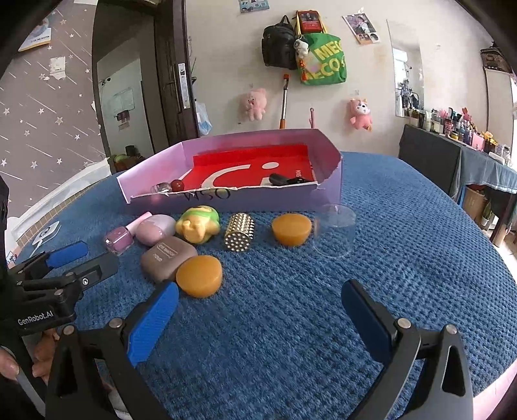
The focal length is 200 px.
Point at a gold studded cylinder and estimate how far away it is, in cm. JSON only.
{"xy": [239, 231], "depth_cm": 17.3}
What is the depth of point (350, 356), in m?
0.09
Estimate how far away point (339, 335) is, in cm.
10.4
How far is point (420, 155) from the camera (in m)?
0.95
